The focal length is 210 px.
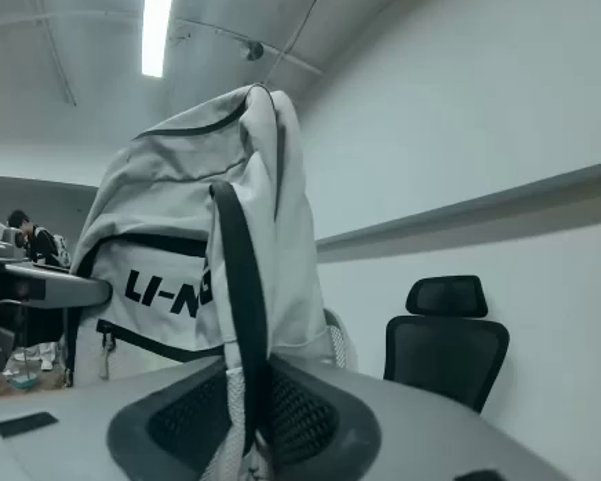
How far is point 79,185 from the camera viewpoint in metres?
1.563

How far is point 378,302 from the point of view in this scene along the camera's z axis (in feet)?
3.723

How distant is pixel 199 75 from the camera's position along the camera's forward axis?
1.589 m

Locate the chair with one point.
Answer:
(444, 350)

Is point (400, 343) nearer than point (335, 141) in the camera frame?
Yes

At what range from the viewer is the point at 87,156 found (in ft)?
5.328

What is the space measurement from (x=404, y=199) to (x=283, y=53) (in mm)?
1525

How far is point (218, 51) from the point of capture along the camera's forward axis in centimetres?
140.9

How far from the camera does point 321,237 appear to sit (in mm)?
1417

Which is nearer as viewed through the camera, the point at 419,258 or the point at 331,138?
the point at 419,258

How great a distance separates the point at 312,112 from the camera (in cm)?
172.7

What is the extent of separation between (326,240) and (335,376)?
141.6 cm

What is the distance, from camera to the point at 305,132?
5.863 ft

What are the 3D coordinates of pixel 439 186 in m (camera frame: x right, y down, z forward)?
(0.593, -0.223, 0.826)

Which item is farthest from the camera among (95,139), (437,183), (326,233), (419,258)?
(95,139)

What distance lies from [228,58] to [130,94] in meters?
1.160

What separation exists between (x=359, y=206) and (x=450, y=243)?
508 mm

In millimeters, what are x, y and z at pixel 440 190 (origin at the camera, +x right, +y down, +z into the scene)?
(593, -204, 819)
